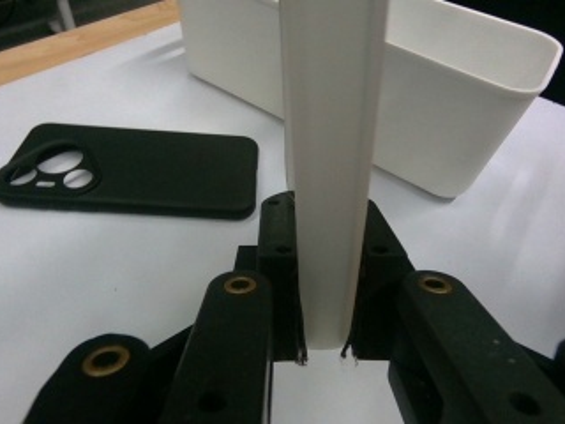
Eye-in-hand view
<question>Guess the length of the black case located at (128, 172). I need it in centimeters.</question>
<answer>16.0 centimeters.</answer>
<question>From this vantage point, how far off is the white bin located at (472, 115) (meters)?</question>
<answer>0.225 meters.</answer>
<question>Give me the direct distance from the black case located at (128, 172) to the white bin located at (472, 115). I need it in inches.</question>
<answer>8.6 inches.</answer>
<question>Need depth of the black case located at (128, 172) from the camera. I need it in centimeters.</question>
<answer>25.5 centimeters.</answer>
